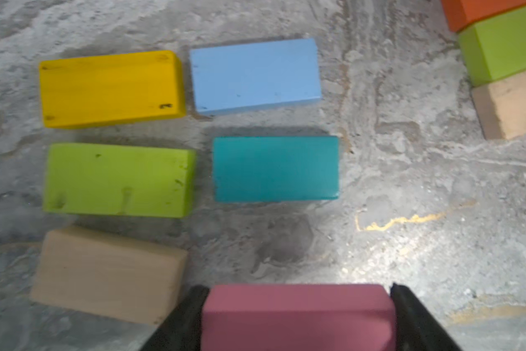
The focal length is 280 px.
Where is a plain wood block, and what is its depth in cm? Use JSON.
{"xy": [107, 273], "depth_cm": 12.5}
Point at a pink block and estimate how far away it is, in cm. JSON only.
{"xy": [297, 341], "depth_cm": 8.3}
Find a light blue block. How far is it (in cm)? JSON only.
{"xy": [255, 76], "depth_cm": 13.2}
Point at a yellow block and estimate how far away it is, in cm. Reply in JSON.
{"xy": [110, 89], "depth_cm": 12.7}
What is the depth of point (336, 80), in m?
0.151
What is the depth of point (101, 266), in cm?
12.5
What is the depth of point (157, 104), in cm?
12.9
